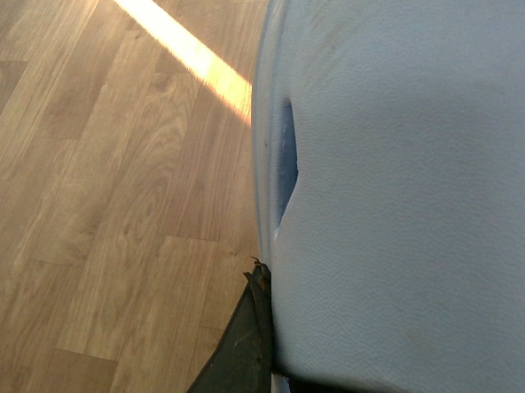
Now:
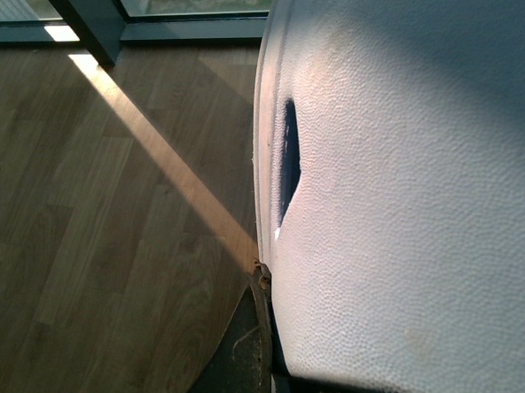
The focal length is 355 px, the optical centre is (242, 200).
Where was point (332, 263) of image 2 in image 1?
moved
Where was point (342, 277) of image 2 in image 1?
moved
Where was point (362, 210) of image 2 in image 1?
moved
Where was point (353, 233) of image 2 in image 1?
moved
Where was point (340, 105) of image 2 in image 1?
moved
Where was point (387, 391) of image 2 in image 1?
on the gripper
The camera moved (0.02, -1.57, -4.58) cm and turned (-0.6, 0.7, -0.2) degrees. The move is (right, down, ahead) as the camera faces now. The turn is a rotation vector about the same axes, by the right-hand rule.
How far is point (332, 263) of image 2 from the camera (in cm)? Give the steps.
Same point in image 1: it moved, so can't triangulate
Depth by eye ≈ 6.5 cm
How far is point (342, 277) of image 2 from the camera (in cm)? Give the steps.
Same point in image 1: it moved, so can't triangulate
Depth by eye ≈ 6.3 cm
